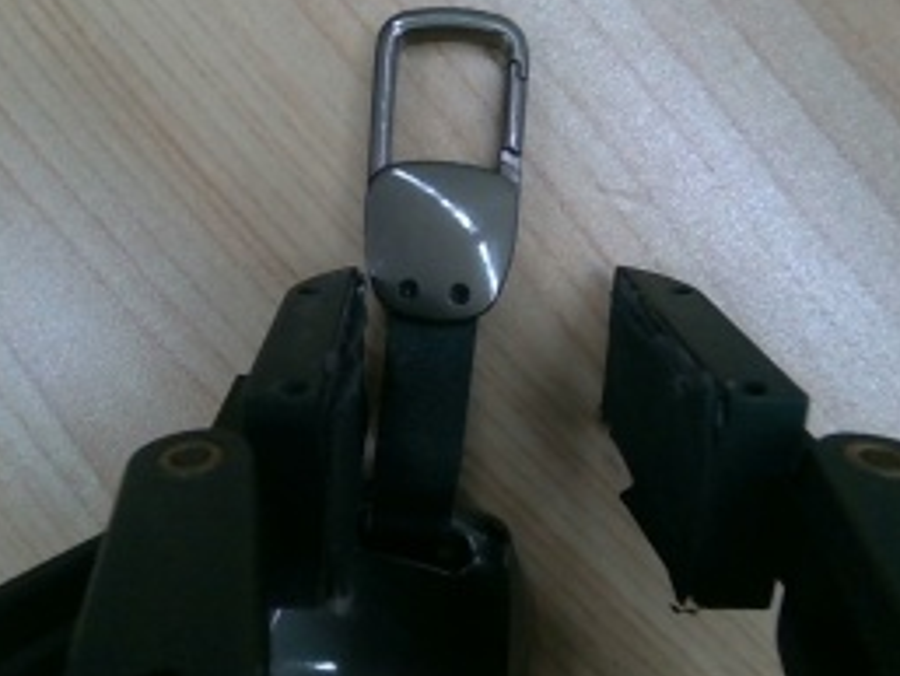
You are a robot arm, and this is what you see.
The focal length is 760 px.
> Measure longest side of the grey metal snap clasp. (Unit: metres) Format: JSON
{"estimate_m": 0.04}
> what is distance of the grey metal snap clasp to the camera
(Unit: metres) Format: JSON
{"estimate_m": 0.10}
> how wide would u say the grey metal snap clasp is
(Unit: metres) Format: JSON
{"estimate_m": 0.02}
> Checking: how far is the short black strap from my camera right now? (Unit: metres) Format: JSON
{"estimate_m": 0.10}
